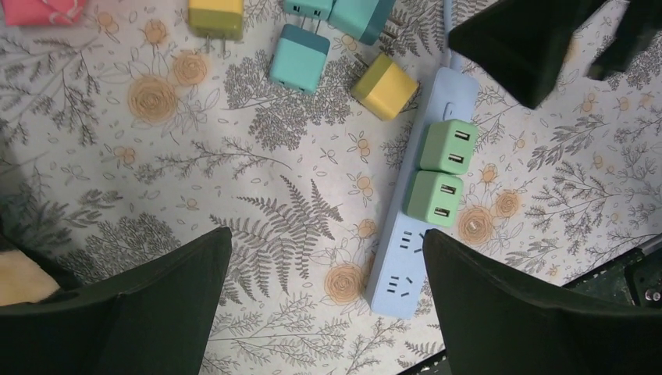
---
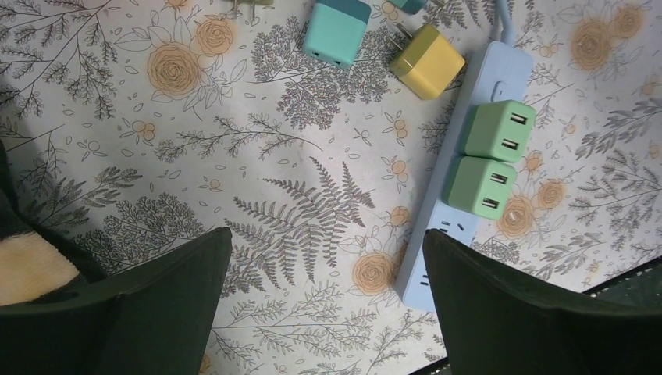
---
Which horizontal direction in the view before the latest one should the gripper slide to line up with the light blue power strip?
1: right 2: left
1
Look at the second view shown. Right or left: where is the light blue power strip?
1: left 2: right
2
